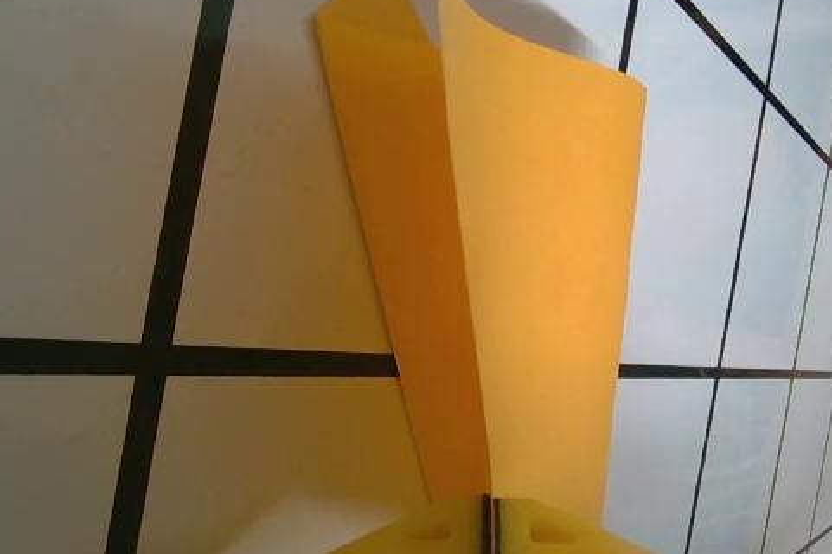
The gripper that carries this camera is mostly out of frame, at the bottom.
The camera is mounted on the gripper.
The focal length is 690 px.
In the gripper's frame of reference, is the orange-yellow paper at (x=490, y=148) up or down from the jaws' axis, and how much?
up by 4.0 centimeters
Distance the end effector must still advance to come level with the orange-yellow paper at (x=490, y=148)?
4.9 centimeters
